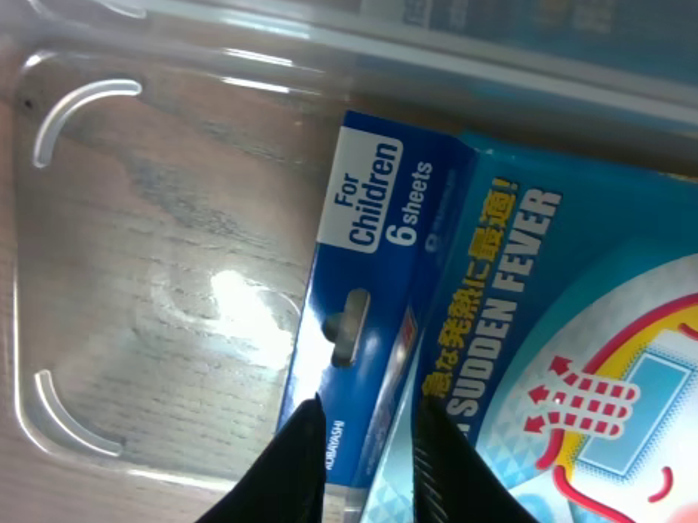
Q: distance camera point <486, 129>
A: 10.9 cm
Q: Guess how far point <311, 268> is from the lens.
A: 11.1 cm
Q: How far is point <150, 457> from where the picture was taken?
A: 14.0 cm
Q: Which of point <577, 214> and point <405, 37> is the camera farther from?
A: point <405, 37>
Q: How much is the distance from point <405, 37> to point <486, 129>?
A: 2.7 cm
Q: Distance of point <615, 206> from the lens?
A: 8.2 cm
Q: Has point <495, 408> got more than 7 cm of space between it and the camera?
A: yes
